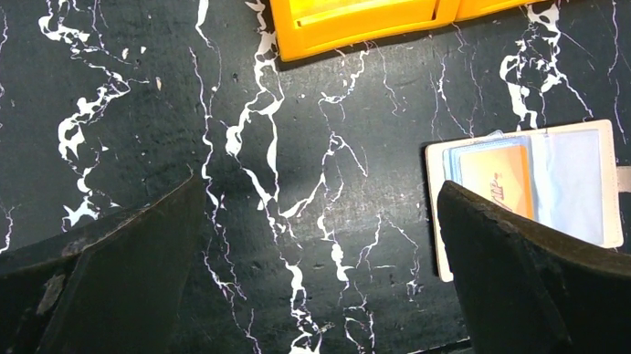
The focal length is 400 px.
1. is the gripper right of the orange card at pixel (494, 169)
no
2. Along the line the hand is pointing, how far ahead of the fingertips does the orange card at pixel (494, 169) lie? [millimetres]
90 mm
